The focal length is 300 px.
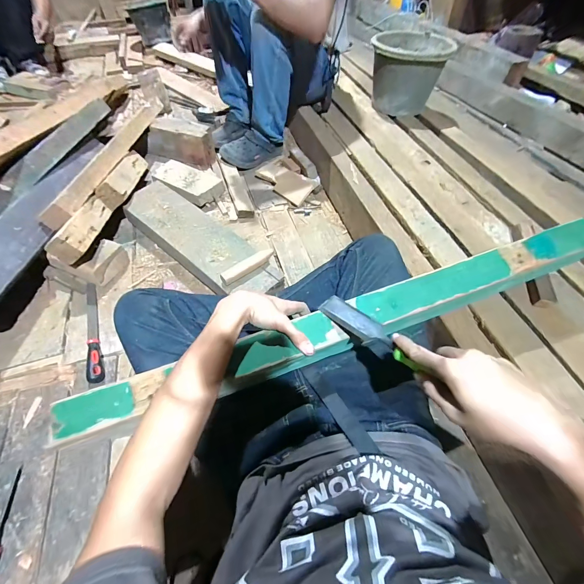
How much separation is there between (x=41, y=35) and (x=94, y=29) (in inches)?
26.06

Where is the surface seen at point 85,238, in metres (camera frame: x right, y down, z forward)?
(-0.517, -0.134, 0.748)

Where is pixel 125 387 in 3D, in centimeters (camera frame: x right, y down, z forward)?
(-22.2, 12.7, 39.8)

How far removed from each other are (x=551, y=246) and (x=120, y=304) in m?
0.75

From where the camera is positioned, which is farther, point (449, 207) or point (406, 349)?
point (449, 207)

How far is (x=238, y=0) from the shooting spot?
0.97m

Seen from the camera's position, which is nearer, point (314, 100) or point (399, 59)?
point (399, 59)

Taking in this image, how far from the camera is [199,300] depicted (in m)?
0.58

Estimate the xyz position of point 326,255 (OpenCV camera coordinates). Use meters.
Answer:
(0.101, -0.107, 0.877)

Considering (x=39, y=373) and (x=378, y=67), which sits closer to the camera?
(x=39, y=373)

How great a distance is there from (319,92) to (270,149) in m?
0.29

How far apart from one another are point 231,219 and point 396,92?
2.661 feet

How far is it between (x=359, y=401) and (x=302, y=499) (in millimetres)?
166

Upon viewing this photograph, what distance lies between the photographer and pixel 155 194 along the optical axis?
92.3 centimetres

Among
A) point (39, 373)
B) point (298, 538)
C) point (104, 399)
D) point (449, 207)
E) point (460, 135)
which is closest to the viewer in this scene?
point (298, 538)

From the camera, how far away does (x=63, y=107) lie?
103.7cm

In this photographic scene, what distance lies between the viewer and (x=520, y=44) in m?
1.77

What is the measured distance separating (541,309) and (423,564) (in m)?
0.53

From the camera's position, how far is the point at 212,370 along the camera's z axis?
36.3 centimetres

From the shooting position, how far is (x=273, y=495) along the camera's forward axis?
0.38 meters

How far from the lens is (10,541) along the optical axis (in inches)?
20.16

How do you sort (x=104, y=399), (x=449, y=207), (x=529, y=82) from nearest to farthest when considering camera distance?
1. (x=104, y=399)
2. (x=449, y=207)
3. (x=529, y=82)

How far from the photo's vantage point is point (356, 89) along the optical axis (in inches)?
53.83
